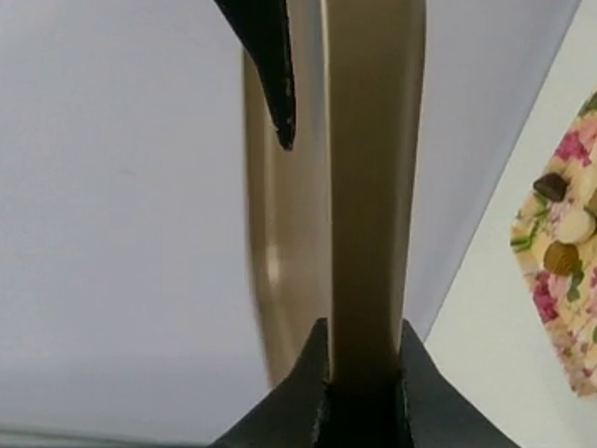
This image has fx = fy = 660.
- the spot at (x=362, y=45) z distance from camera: 8.0 cm
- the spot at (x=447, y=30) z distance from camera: 64.1 cm
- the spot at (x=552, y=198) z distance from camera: 56.9 cm
